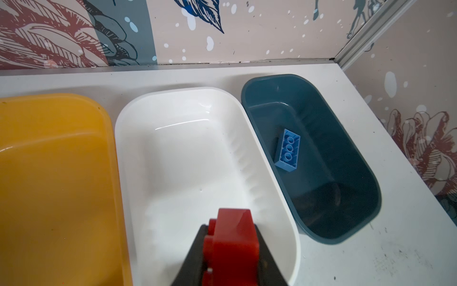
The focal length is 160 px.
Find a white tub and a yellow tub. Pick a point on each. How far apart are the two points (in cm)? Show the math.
White tub: at (194, 166), depth ≈ 24.3 cm
Yellow tub: at (64, 240), depth ≈ 17.4 cm
Offset in the image plane ≈ 14.3 cm
Depth offset = 24.3 - 17.4 = 6.9 cm
Total distance = √(offset in the image plane² + depth offset²) = √(14.3² + 6.9²) = 15.9 cm
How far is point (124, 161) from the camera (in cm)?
16.7
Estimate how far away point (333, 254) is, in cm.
24.6
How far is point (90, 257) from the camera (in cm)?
17.4
